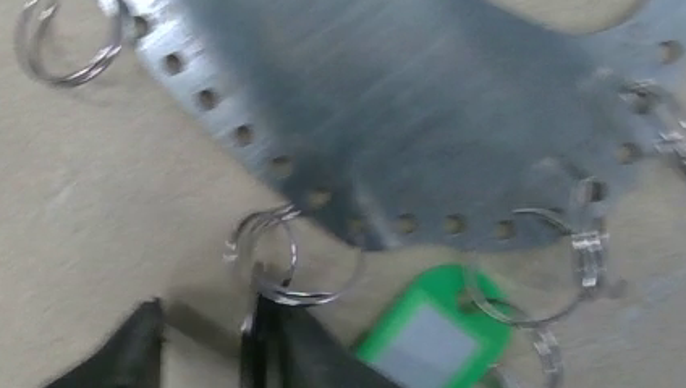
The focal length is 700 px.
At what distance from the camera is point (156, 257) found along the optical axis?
0.148 m

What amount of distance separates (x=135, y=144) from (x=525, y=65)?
3.05 inches

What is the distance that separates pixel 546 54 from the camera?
13.6cm

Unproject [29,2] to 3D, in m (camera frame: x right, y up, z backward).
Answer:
(-0.062, 0.038, -0.132)

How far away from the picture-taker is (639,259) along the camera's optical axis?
5.87 inches

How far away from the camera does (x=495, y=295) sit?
0.494 feet

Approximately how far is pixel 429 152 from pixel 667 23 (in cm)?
4.7

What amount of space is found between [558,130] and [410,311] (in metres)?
0.046

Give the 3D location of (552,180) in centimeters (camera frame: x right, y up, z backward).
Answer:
(4.0, 0.3, -14.4)

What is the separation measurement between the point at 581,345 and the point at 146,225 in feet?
0.308

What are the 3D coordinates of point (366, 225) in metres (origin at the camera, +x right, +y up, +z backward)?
(0.004, -0.006, -0.146)

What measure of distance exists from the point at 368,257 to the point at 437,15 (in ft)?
0.165

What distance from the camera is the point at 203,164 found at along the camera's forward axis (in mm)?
142

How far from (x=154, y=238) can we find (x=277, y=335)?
0.113 ft

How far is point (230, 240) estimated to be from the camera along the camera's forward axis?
14.7 centimetres

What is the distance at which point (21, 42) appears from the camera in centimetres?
13.4

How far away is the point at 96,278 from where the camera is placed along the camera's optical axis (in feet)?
0.492

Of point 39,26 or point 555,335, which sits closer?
point 39,26

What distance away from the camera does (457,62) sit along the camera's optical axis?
13.6 cm
